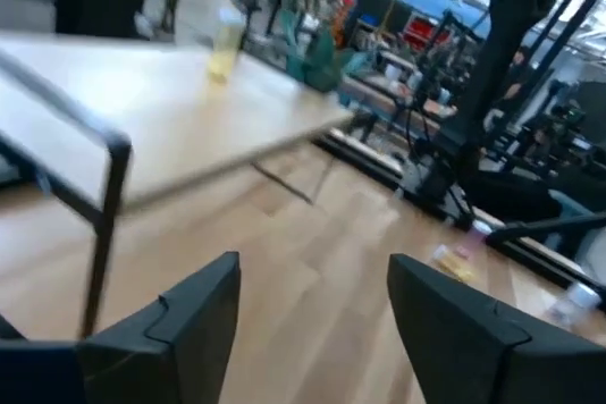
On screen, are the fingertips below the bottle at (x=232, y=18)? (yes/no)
yes

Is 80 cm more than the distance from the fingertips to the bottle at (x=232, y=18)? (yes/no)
yes

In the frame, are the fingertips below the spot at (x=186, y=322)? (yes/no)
no

